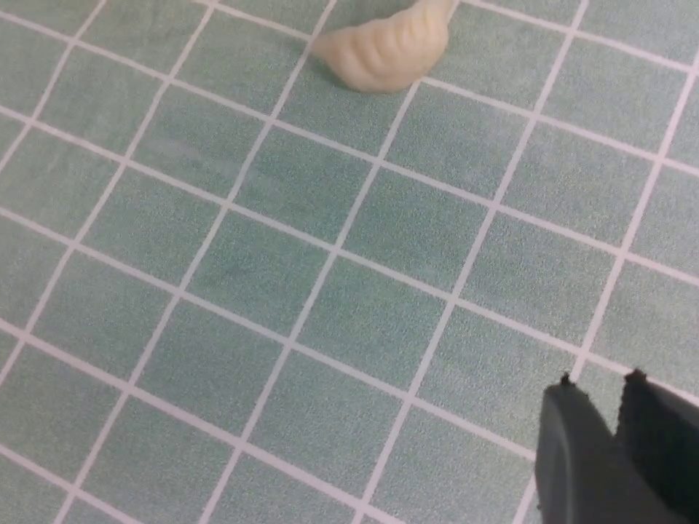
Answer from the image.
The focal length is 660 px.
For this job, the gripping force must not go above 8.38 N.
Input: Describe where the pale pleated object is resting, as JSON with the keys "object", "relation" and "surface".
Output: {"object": "pale pleated object", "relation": "on", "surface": "green surface with a grid of pale lines"}
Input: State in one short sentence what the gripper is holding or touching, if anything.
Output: The gripper isn't visibly holding or touching anything.
Input: What's the range from the camera to the dumpling located at (384, 51)?
Output: approximately 0.261 m
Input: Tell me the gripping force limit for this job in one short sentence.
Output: The gripping force limit is 8.38 N.
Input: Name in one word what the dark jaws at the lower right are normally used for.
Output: Grasping
